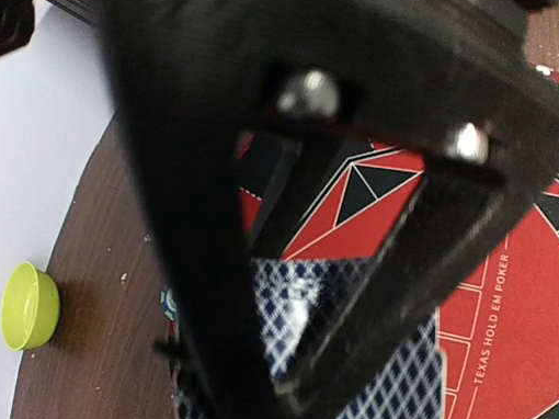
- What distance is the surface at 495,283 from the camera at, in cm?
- 22 centimeters
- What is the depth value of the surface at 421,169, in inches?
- 11 inches
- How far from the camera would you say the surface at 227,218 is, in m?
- 0.04 meters
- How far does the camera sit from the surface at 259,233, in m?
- 0.11 meters
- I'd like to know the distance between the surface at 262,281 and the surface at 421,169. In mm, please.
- 250 millimeters
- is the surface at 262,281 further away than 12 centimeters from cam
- no
